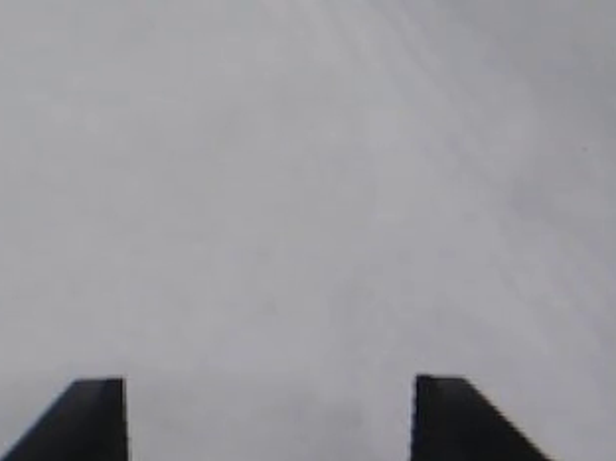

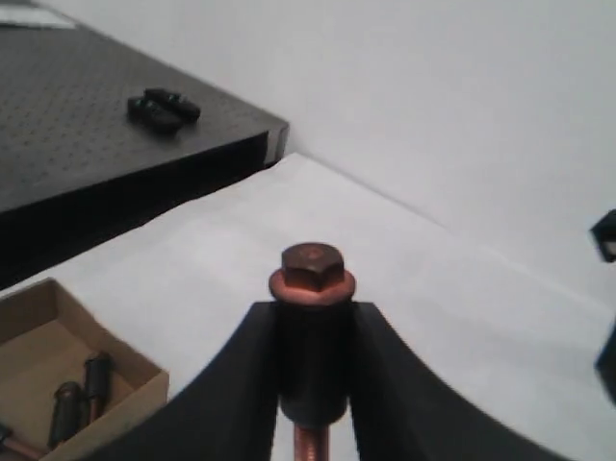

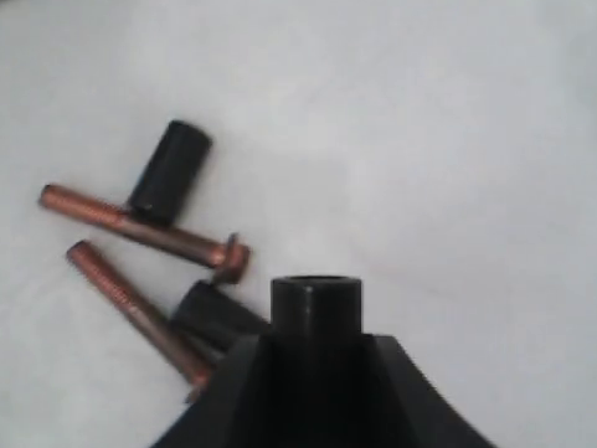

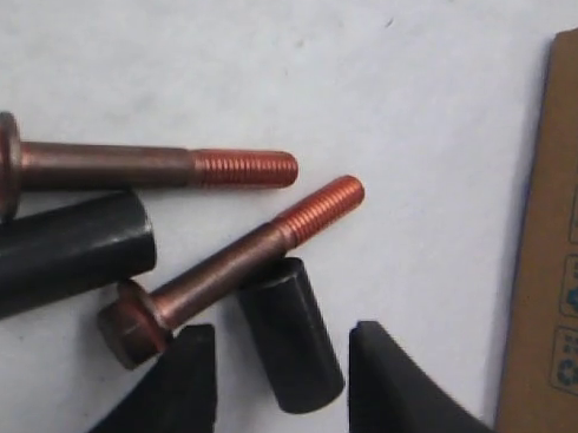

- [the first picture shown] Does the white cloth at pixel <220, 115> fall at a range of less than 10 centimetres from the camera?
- No
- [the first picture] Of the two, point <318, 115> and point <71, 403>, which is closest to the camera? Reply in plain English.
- Looks like point <71, 403>.
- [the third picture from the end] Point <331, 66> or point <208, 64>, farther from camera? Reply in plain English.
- Point <208, 64> is the farther one.
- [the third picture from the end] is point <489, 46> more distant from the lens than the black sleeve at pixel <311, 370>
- Yes
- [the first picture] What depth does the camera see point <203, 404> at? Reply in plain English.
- The depth is 21.1 centimetres.
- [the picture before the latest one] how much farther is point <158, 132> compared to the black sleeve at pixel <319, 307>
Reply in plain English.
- I'd say 16.4 centimetres.
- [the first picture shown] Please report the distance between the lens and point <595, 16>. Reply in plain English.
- Its depth is about 29.1 centimetres.
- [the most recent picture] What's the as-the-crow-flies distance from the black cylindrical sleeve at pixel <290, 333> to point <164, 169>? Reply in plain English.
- My estimate is 4.6 centimetres.
